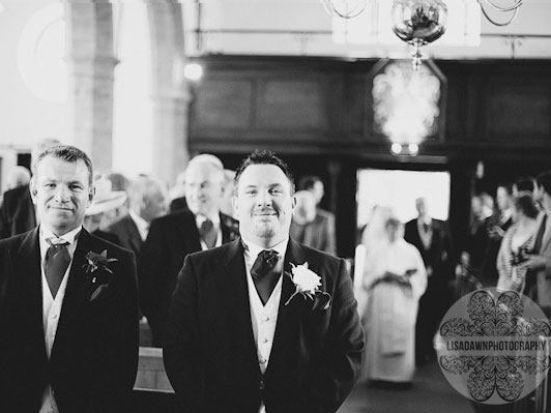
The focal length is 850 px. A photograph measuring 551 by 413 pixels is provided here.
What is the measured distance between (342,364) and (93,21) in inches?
349

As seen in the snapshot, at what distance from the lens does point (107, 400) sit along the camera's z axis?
3.29 metres

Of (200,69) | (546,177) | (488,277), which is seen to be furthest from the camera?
(200,69)

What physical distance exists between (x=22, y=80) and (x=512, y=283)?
12712mm

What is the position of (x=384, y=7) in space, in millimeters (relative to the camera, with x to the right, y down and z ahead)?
(2103, -3828, 16473)

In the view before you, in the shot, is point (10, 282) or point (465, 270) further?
point (465, 270)

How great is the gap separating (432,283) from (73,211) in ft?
25.1

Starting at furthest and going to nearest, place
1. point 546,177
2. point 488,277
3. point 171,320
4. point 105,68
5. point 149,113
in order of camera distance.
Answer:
point 149,113 → point 105,68 → point 488,277 → point 546,177 → point 171,320

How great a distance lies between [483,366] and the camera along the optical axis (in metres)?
5.56

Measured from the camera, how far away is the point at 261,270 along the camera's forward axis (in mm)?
3298

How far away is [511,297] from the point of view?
614 cm

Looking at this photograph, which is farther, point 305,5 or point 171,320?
point 305,5

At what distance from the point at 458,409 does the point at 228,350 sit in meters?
5.22

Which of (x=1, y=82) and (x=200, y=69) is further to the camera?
(x=1, y=82)

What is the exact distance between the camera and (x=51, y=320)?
331cm

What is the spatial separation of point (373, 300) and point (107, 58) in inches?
192

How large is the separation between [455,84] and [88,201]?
40.4 feet

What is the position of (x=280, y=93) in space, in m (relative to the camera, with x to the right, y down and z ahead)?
(0.08, -2.00, 15.15)

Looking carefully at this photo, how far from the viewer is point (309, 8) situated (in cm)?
1640

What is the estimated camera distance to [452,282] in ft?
35.6

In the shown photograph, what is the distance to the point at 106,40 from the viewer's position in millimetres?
11193

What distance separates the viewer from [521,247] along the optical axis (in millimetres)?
7386

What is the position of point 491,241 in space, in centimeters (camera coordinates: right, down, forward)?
(248, 40, 985)
